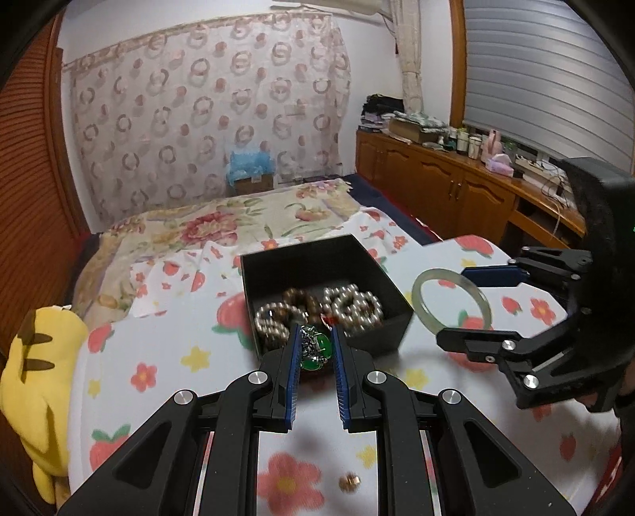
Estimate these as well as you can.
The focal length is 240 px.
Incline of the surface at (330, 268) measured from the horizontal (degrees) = 78
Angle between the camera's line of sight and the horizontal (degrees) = 37
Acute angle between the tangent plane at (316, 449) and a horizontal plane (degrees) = 0
